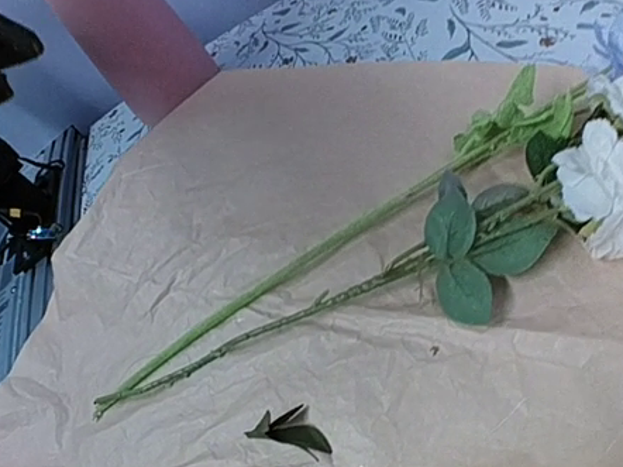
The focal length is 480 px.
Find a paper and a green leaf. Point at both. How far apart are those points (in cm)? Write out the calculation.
Paper: pixel (571, 423), depth ≈ 21.2 cm
Green leaf: pixel (464, 287), depth ≈ 26.8 cm
Difference in the image plane ≈ 8.2 cm
Depth difference = 26.8 - 21.2 = 5.6 cm
Distance = √(difference in the image plane² + depth difference²) = √(8.2² + 5.6²) = 9.9 cm
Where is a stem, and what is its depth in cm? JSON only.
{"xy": [415, 265], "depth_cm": 28.9}
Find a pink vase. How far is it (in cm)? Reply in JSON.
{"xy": [126, 28], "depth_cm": 44.9}
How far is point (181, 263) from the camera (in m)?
0.39
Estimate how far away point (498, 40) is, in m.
0.39
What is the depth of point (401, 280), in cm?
30.7
